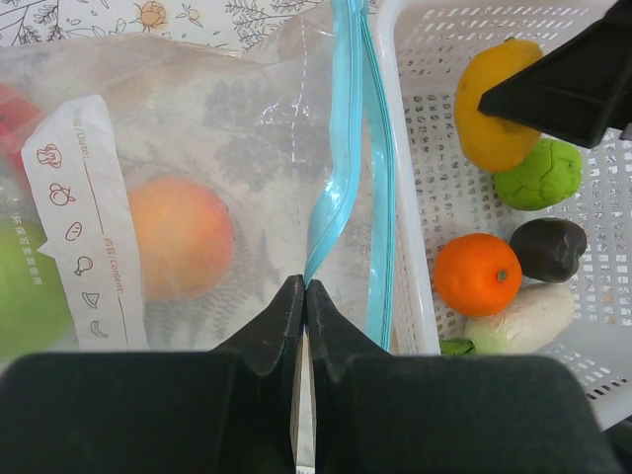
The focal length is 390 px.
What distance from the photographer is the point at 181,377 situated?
0.033 m

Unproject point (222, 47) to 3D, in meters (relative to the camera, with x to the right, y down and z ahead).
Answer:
(-0.067, -0.151, 0.301)

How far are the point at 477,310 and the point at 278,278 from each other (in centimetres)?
17.2

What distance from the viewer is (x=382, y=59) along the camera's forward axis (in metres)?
0.231

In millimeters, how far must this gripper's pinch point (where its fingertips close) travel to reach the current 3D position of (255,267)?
172

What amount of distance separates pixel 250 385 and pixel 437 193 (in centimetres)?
35.9

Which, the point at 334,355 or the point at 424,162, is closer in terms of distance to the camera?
the point at 334,355

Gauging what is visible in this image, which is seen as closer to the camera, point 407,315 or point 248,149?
point 407,315

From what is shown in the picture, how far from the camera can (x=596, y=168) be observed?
0.363 m

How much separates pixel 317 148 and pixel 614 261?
307mm

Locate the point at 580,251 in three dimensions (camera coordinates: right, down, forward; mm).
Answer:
(250, 10, 351)

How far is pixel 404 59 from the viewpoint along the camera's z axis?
31.1 centimetres

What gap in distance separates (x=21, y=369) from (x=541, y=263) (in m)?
0.403

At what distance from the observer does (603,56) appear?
20.6cm

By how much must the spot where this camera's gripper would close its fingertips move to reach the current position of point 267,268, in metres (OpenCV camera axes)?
(-0.032, 0.005, 0.170)

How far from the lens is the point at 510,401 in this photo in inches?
1.24

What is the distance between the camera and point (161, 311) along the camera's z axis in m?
0.292

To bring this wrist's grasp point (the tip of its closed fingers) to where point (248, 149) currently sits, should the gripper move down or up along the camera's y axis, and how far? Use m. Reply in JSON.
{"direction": "up", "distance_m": 0.091}

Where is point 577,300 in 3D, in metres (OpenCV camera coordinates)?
(0.281, 0.063, 0.400)

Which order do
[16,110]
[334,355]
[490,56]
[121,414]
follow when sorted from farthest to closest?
[490,56] → [16,110] → [334,355] → [121,414]

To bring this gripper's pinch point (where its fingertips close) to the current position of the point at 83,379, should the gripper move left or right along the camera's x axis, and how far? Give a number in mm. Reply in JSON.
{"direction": "left", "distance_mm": 18}

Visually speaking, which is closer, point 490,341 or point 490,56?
point 490,56

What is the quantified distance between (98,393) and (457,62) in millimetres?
382

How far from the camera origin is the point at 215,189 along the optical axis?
0.301m

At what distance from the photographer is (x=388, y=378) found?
0.107 ft

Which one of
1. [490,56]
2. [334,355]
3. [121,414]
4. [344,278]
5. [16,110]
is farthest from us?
[344,278]
